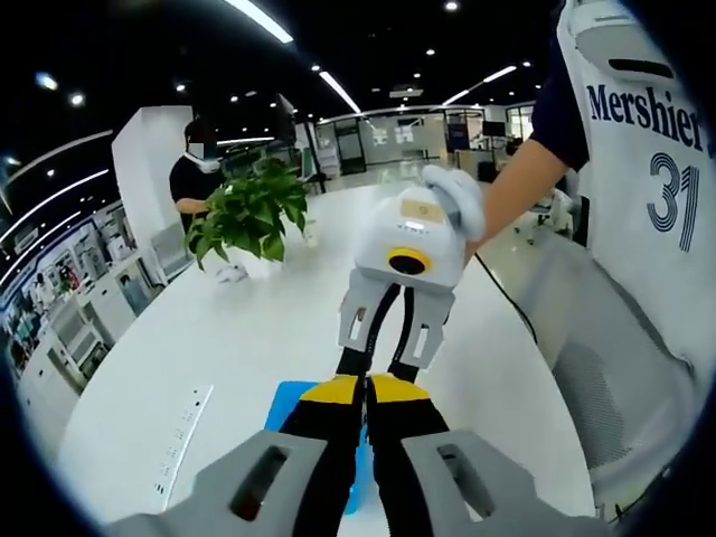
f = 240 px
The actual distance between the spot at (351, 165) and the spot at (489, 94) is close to 4.37 meters.
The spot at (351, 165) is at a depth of 6.08 meters.
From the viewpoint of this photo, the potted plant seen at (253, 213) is 0.51 meters away.
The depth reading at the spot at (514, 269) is 1.80 meters.
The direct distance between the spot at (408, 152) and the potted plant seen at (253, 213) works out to 6.28 meters.
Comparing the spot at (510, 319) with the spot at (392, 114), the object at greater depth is the spot at (392, 114).
